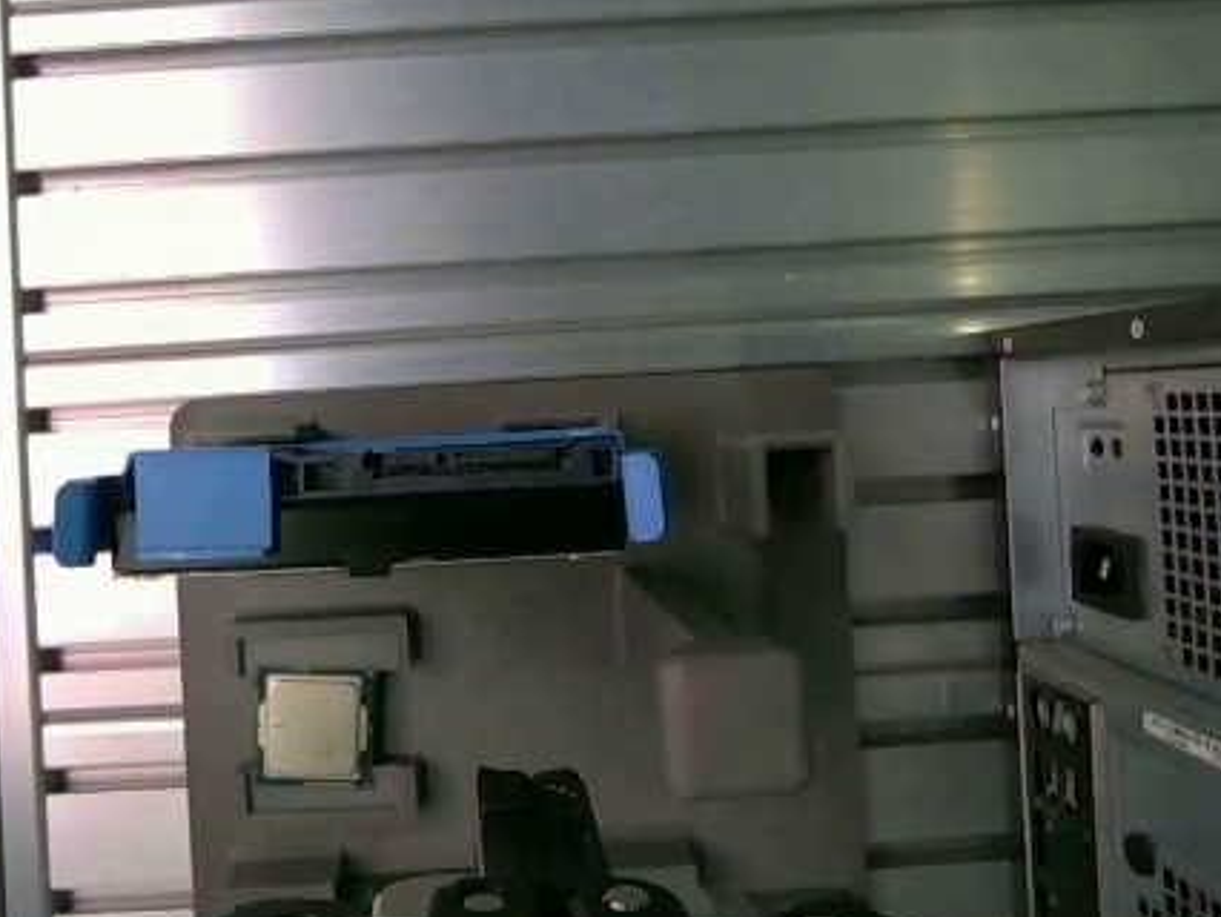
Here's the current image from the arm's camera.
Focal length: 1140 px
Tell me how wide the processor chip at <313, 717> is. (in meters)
0.034 meters

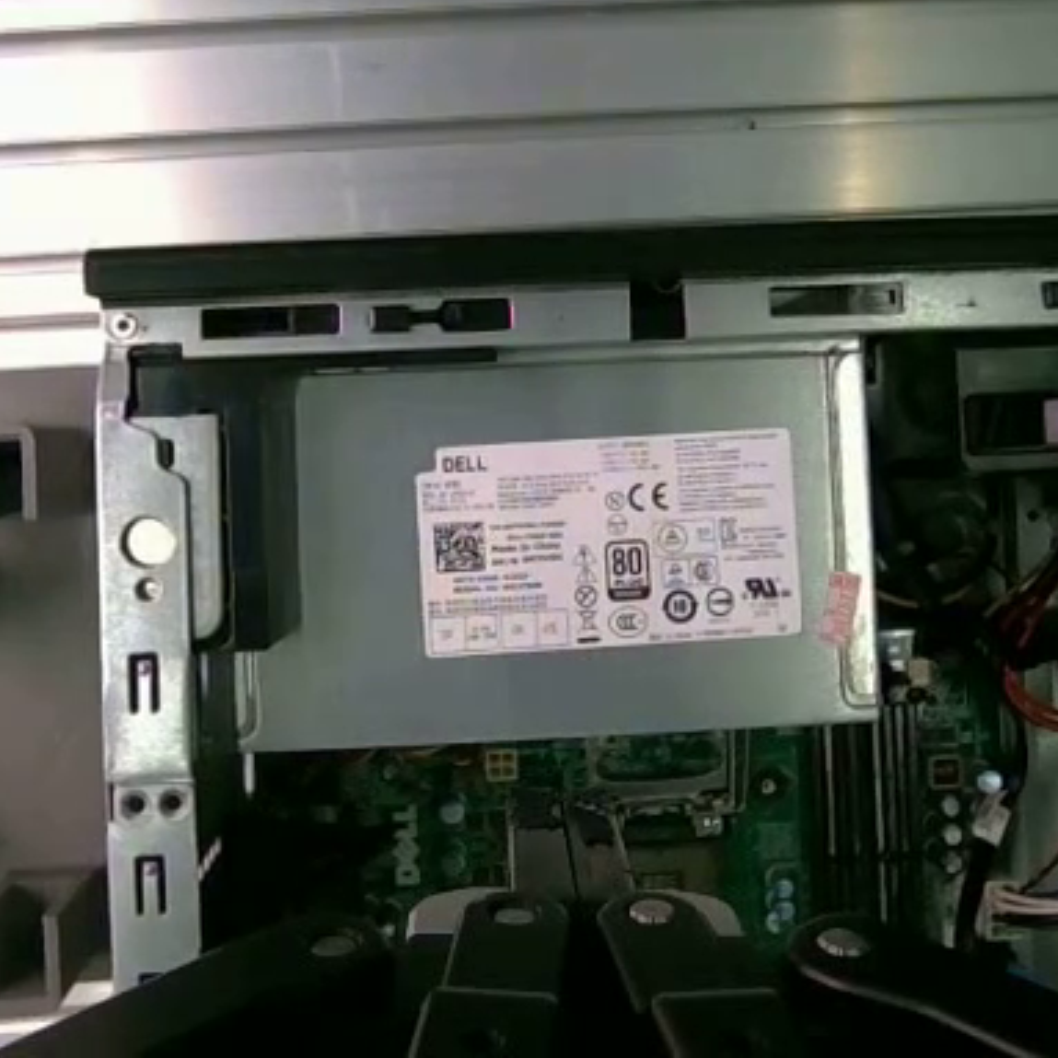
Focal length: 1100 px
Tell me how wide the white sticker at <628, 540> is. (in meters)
0.042 meters

